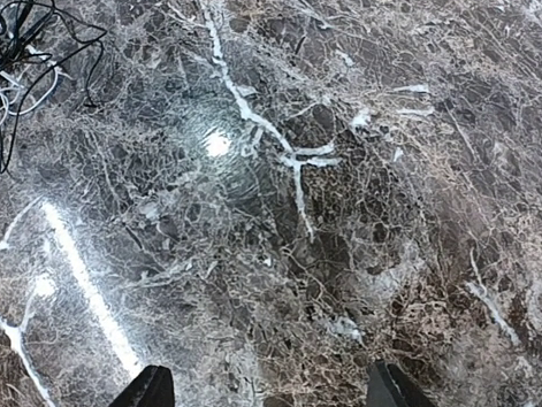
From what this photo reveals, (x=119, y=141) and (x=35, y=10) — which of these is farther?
(x=35, y=10)

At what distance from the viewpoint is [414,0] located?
25.0 cm

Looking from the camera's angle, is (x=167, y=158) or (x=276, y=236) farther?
(x=167, y=158)

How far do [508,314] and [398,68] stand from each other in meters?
0.16

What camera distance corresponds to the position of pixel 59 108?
26.4 centimetres

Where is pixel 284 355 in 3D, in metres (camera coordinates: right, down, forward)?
(0.007, 0.080, 0.196)

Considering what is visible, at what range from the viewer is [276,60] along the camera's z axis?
0.815 ft

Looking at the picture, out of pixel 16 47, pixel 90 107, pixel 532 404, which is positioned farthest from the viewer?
pixel 16 47

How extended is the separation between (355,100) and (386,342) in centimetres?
14.1

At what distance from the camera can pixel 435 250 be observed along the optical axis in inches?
7.90

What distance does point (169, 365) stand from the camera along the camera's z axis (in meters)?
0.20

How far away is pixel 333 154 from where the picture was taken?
224 millimetres

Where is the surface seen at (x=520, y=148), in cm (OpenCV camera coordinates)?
(15.4, -3.2, 20.9)

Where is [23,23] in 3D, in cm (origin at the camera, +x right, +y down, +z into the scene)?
(-24.4, -17.4, 30.7)

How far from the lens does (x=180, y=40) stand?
266mm

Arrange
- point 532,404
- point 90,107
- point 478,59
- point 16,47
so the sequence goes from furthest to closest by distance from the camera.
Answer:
point 16,47, point 90,107, point 478,59, point 532,404

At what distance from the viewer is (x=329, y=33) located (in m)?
0.25

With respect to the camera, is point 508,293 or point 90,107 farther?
point 90,107

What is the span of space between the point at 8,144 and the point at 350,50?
26.8cm

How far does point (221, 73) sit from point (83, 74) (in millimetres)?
115

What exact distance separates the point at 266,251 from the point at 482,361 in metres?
0.13

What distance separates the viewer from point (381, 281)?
20.0 centimetres

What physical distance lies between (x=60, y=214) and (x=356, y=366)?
20.5cm
